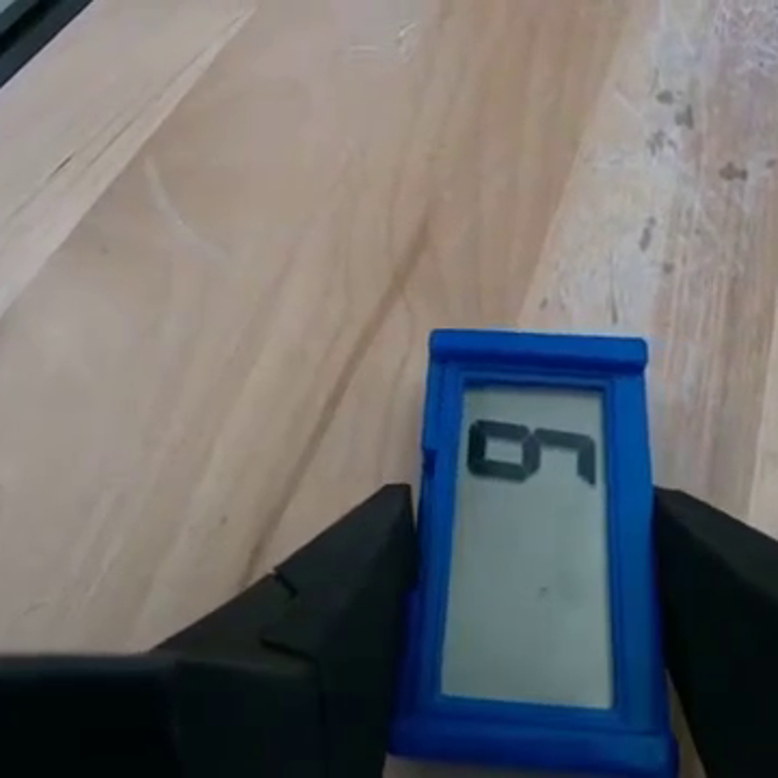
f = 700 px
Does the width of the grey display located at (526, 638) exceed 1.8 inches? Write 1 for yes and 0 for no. 0
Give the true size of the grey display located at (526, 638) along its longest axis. roughly 1.7 inches
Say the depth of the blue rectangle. roughly 3.2 inches
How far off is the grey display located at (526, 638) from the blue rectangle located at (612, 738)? roughly 0.6 inches
